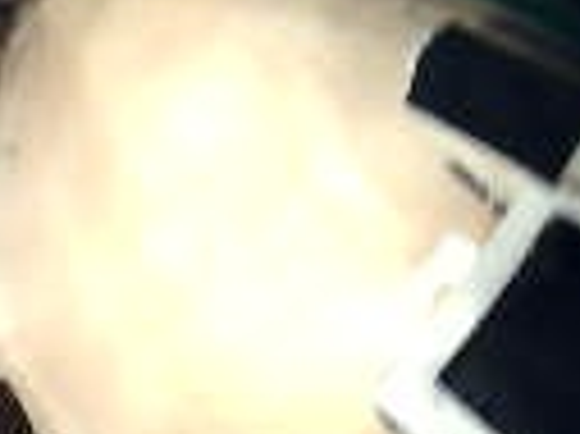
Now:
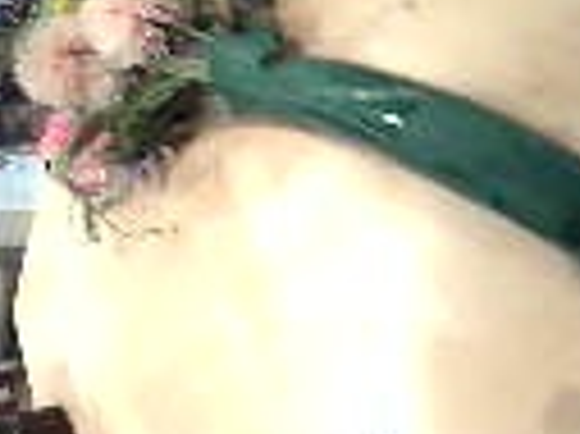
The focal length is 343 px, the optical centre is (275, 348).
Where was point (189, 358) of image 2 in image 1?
[63, 310]
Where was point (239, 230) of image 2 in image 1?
[63, 113]
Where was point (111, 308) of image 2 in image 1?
out of view
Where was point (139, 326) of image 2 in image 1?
[18, 279]
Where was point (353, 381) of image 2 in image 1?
[247, 316]
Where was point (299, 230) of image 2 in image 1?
[123, 78]
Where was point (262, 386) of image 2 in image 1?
[137, 336]
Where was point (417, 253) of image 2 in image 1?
[315, 40]
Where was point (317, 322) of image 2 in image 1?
[173, 221]
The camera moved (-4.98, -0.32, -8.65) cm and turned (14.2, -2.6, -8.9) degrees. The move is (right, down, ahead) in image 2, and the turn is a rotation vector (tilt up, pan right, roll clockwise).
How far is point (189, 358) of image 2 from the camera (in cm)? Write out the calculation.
Same point in image 1: (63, 310)
Lens distortion: too large to triangulate
Estimated depth ≈ 29.2 cm
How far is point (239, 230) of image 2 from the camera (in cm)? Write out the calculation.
Same point in image 1: (63, 113)
Lens distortion: too large to triangulate
Estimated depth ≈ 23.5 cm
